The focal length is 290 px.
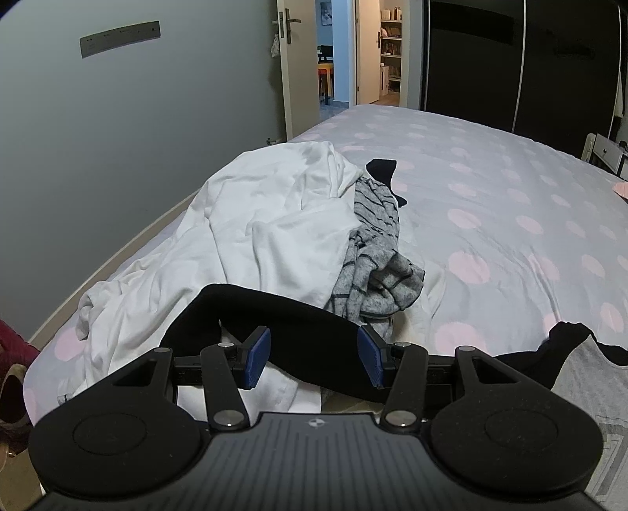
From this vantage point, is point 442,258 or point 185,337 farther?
point 442,258

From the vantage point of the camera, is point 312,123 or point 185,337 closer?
point 185,337

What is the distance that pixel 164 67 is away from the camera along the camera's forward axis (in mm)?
914

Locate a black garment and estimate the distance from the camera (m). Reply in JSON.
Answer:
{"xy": [282, 318], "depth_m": 0.202}

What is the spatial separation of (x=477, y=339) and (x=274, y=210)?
11.69 inches

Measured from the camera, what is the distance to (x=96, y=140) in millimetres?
789

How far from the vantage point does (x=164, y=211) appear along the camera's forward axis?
1251 mm

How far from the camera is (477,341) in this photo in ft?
1.04

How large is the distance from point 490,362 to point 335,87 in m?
3.61

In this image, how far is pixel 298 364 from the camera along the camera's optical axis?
0.20 meters

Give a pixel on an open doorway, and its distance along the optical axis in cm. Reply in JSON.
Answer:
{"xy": [337, 55], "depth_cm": 270.2}

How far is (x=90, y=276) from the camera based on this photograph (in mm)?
955

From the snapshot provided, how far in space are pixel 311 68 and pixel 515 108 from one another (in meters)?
1.54

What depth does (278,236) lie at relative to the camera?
0.25 m

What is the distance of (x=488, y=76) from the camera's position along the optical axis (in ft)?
5.03

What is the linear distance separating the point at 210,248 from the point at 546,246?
1.938ft

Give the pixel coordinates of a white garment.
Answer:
[274,220]

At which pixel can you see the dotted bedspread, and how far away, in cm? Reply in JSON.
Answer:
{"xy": [490, 189], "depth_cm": 62.2}

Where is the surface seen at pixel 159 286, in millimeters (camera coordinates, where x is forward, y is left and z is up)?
(260, 154, -20)

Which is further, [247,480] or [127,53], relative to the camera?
[127,53]

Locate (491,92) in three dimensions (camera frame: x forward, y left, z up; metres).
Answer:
(1.603, -1.288, 1.268)
